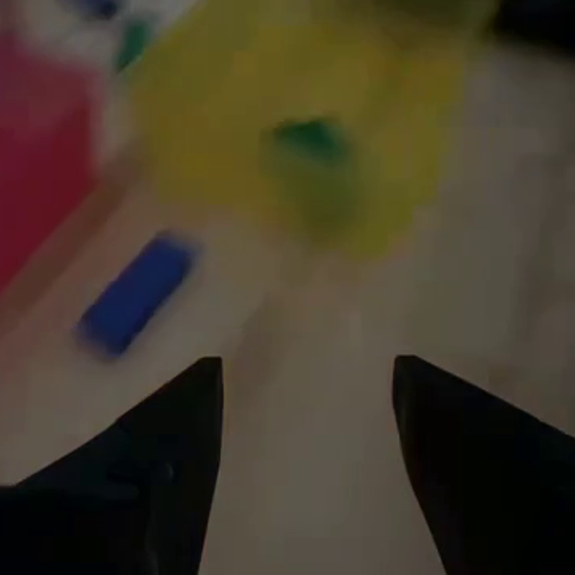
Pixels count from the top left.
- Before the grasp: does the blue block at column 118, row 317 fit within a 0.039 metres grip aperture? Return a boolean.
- true
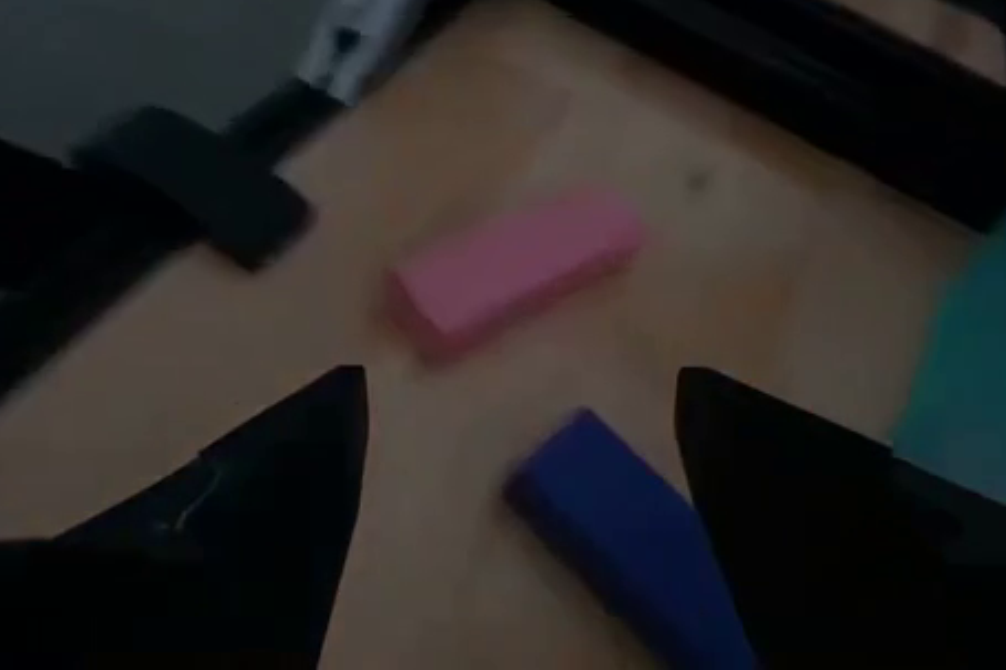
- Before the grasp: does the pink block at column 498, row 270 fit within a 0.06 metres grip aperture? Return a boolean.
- true
